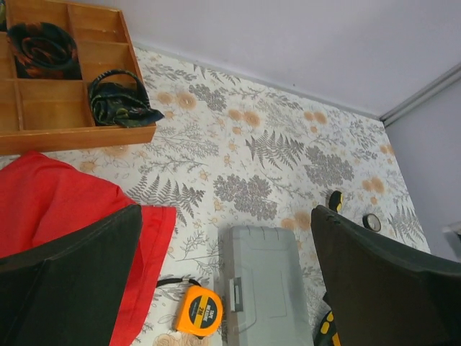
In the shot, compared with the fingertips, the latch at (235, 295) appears lower.
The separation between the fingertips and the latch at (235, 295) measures 269 mm.
